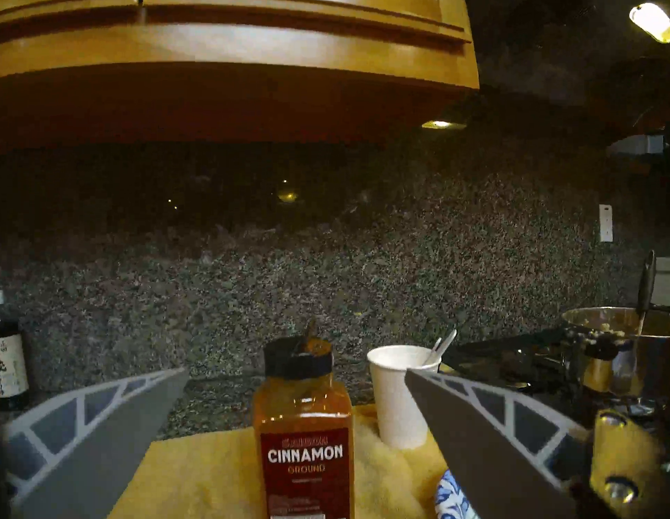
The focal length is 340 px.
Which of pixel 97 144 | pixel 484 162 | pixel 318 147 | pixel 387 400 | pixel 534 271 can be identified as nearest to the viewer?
pixel 387 400

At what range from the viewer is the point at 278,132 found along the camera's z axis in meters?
0.600

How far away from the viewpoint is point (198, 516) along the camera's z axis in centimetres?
26.0

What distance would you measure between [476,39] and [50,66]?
73.8 cm

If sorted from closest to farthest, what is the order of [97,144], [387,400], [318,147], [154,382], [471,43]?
[154,382] < [387,400] < [471,43] < [97,144] < [318,147]

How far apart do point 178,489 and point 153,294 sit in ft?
1.228

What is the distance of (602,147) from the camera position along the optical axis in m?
0.979

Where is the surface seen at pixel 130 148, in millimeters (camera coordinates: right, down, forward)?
(-367, -207, 561)

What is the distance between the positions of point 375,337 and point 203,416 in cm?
39.3

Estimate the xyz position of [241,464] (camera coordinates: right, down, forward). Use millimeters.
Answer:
(-102, 233, 346)

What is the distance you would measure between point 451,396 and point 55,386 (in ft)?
2.373

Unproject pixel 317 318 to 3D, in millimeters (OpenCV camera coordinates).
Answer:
(-31, 121, 683)

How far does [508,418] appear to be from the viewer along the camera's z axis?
77mm

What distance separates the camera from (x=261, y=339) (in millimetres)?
645

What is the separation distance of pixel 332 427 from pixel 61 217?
23.77 inches

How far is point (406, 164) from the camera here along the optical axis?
745 mm

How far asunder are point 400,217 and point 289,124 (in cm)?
31.1

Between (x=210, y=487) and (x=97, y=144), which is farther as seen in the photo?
(x=97, y=144)

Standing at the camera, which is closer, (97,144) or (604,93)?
(97,144)

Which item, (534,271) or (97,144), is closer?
(97,144)

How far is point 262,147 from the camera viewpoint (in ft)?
2.105

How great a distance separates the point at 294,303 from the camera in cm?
66.7

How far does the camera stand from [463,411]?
8.4cm
